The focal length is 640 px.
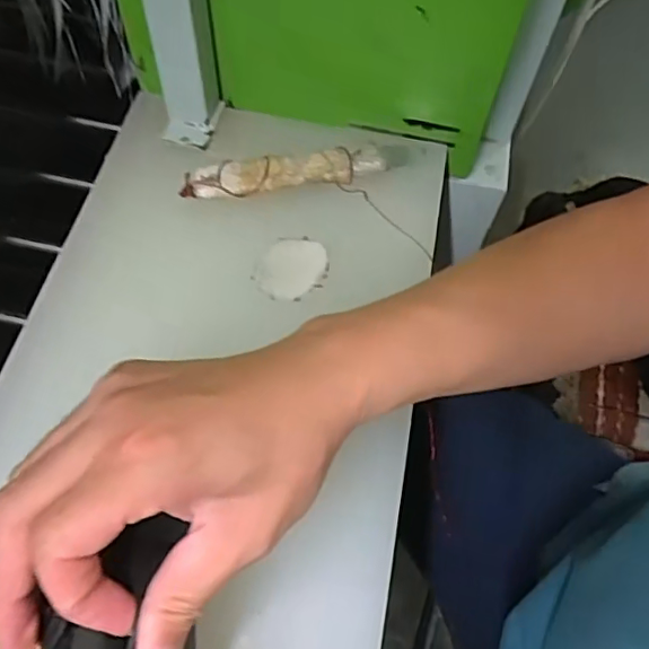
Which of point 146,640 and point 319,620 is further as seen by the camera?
point 319,620

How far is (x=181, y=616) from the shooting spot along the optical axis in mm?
239

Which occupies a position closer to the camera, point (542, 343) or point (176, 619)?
point (176, 619)

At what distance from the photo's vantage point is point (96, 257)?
435 mm

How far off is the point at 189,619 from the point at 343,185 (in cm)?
29.7

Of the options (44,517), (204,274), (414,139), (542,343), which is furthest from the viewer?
(414,139)

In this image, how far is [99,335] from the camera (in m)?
0.417

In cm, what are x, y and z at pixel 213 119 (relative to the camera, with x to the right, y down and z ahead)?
(-8.1, -15.1, 47.3)

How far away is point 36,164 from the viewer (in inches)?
22.87

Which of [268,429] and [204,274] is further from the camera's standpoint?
[204,274]

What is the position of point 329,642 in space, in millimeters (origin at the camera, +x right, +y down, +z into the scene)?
(2, 158, 312)

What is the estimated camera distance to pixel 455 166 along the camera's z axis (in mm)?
490

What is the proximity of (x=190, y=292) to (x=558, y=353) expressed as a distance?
229mm

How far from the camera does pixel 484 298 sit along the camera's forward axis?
0.993 ft

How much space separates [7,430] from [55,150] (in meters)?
0.284

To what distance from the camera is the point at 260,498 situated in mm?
242

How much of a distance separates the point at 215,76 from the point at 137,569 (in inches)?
13.47

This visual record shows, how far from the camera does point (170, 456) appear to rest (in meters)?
0.219

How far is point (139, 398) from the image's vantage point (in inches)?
9.36

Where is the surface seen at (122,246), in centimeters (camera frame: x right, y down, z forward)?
(-13.6, -5.2, 43.3)

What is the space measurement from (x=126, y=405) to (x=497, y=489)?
35.1 cm

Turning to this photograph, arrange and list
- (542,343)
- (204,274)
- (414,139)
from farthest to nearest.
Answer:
(414,139) → (204,274) → (542,343)

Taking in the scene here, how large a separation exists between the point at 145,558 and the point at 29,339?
0.231m
